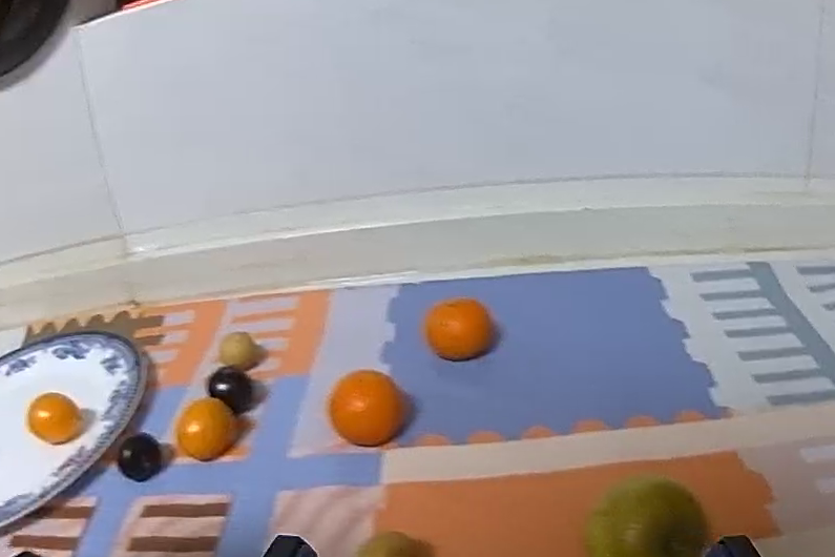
- Getting the orange fruit seen at (370,409) to the blue-and-white plate seen at (19,471) means moving it which way on screen, right or left?
- left
- Imagine someone sliding the green fruit seen at (644,537) over to the orange fruit seen at (370,409). Right or left, in the image?
- left
- Estimate the width of the orange fruit seen at (370,409): is it below 7cm?
- yes
- For the orange fruit seen at (370,409) to reach the green fruit seen at (644,537), which vertical direction in the image does it need to move?
- down
